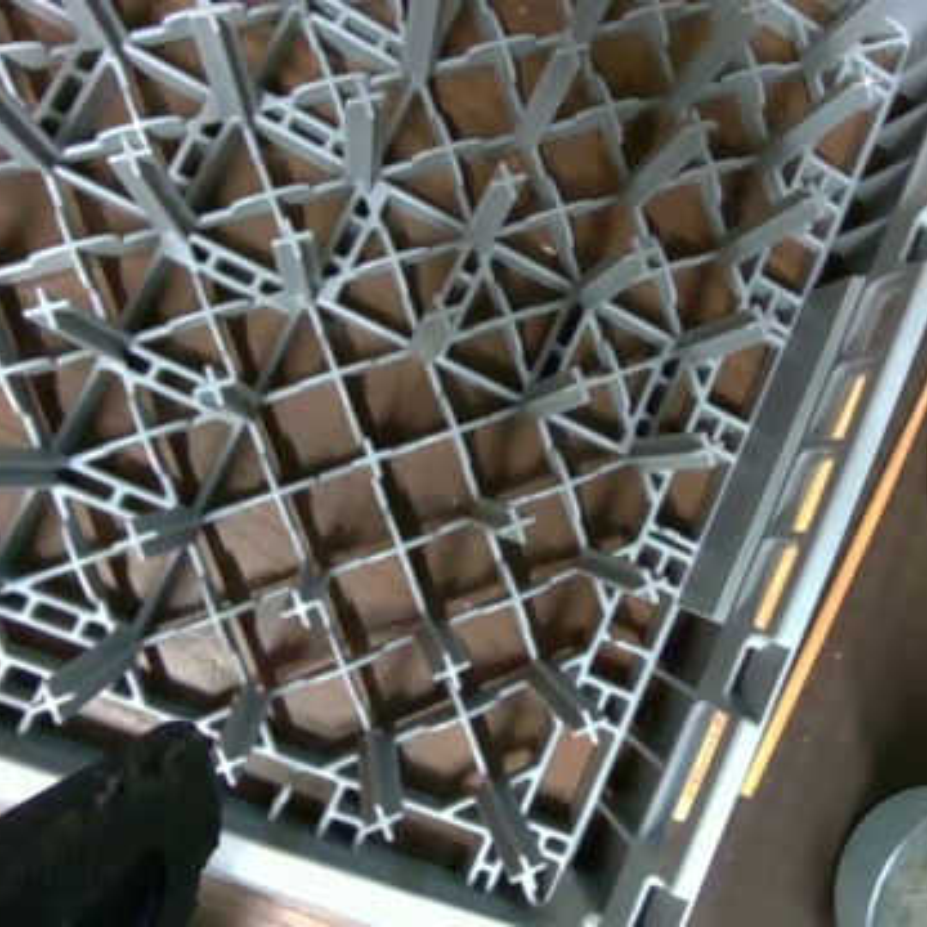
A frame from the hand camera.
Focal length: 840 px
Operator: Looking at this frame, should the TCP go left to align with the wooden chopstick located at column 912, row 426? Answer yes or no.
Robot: no
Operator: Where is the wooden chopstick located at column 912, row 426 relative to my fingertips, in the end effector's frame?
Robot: 16.8 centimeters to the right, then 9.8 centimeters down, then 32.1 centimeters forward
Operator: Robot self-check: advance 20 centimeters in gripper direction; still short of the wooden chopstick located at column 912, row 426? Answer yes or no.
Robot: yes
